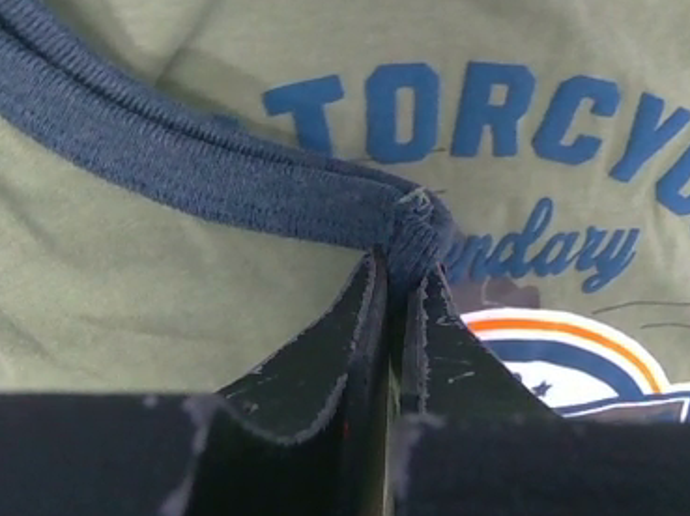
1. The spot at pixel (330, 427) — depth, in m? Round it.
Roughly 0.07 m
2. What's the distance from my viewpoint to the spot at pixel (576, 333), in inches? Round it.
Roughly 8 in
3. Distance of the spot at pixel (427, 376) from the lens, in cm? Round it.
Roughly 9 cm
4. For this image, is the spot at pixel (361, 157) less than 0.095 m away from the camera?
No
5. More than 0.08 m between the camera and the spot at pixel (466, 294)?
Yes
